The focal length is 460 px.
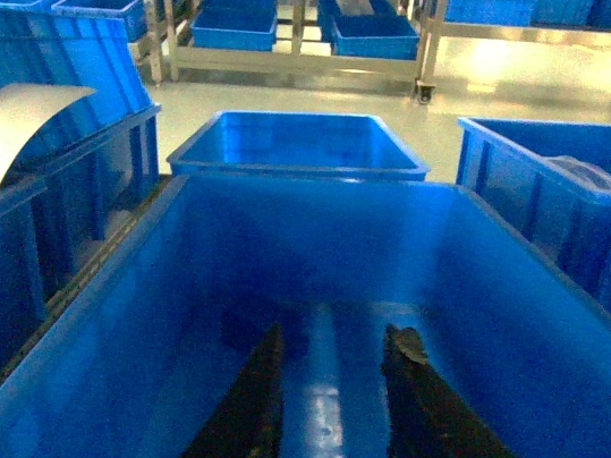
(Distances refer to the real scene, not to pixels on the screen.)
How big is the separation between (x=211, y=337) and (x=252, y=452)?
1.441ft

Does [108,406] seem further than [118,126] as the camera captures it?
No

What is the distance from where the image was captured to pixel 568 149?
0.948 m

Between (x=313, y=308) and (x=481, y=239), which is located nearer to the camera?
(x=481, y=239)

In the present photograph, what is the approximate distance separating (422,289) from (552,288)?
23.0 cm

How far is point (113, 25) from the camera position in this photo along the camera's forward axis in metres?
0.781

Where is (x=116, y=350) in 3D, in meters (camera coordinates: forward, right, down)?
(0.287, -0.120, 0.078)

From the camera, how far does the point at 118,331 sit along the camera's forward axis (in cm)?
29.1

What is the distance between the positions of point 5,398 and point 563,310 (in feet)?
1.047

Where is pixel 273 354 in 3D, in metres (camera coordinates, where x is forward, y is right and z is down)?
(0.088, -0.006, 0.024)

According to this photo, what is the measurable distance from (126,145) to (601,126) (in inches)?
35.60

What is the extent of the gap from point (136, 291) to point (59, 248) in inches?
10.65

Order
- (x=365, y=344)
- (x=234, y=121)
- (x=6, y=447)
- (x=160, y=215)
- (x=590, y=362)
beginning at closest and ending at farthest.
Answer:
(x=6, y=447)
(x=590, y=362)
(x=160, y=215)
(x=365, y=344)
(x=234, y=121)

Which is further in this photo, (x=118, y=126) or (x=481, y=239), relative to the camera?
(x=118, y=126)

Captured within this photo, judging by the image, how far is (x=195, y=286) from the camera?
0.529m

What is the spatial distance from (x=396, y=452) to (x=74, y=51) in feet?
2.316

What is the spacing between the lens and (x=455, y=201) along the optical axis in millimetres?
496

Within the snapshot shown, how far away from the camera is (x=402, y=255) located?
537 mm

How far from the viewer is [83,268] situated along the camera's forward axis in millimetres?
596

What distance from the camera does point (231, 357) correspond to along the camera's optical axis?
46.0 cm

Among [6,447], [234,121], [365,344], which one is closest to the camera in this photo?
[6,447]

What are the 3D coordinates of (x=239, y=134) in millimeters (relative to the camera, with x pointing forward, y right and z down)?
(931, -133, -192)

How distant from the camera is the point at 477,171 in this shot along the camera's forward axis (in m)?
0.830
